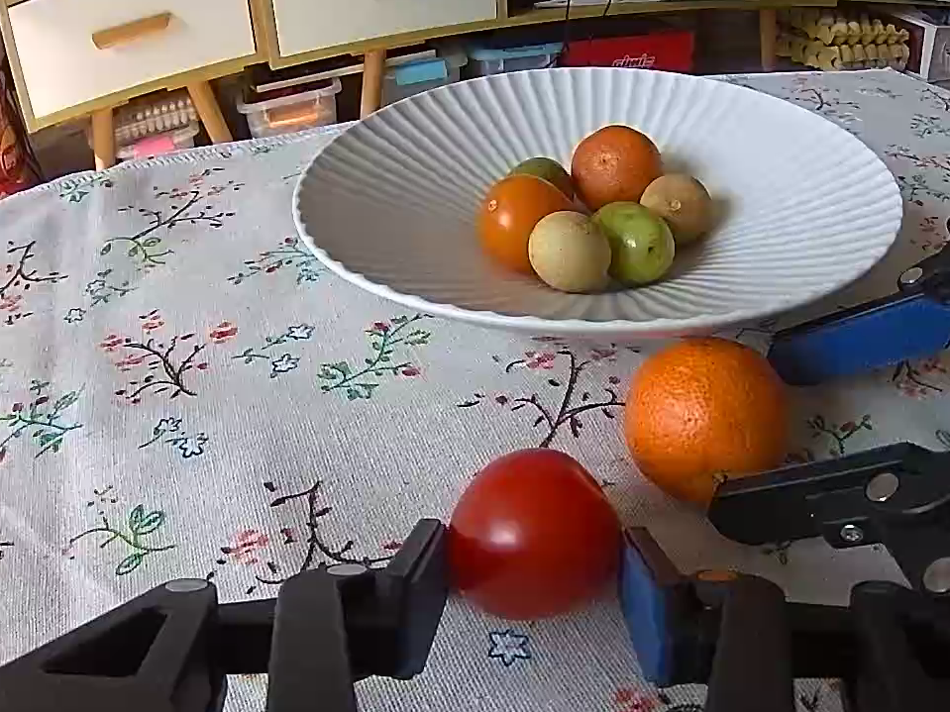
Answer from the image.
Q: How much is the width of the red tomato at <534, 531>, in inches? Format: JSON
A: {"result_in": 1.3}
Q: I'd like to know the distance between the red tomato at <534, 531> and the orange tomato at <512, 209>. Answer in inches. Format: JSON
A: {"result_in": 5.1}
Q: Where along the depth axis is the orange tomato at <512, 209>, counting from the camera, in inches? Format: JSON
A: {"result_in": 9.3}
